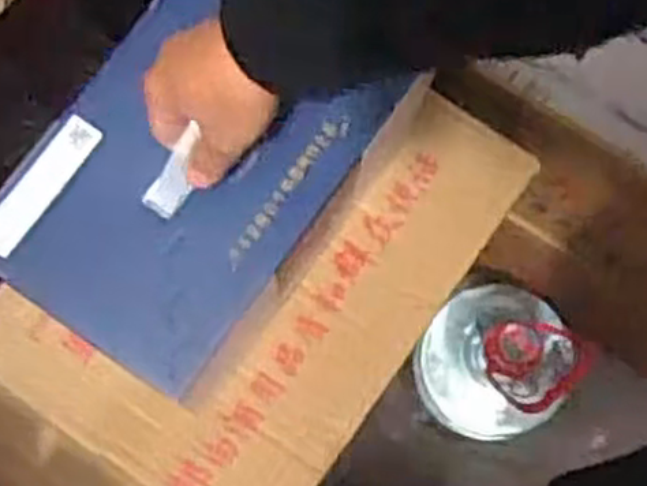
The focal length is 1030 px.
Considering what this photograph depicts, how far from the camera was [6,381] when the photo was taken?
0.772 meters

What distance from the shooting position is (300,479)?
2.548ft

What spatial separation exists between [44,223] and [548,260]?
0.649 metres

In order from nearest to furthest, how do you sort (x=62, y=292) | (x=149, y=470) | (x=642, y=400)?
(x=62, y=292) < (x=149, y=470) < (x=642, y=400)

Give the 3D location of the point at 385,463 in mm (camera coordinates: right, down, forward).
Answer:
(75, 267, 1249)

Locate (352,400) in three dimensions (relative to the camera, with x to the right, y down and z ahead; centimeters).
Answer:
(2.3, 12.2, 80.0)

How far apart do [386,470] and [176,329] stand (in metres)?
0.711

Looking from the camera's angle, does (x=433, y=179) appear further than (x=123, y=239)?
Yes

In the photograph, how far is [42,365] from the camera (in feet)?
2.538

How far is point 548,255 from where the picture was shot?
3.605ft

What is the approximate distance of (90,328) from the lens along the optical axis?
22.91 inches

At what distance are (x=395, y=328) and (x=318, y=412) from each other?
0.293 feet

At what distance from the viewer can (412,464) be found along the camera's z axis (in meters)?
1.254

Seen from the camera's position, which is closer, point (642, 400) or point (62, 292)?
point (62, 292)

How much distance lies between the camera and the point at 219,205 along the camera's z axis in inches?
23.61

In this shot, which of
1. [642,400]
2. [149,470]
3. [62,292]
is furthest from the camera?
[642,400]

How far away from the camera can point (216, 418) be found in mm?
781

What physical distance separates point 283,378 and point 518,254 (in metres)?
0.472

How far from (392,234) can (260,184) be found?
24.4 centimetres

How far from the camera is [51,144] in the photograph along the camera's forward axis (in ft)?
1.982

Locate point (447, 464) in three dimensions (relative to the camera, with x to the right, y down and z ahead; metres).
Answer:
(0.146, 0.262, 1.224)

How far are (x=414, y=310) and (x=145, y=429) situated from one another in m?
0.227

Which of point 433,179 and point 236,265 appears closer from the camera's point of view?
point 236,265
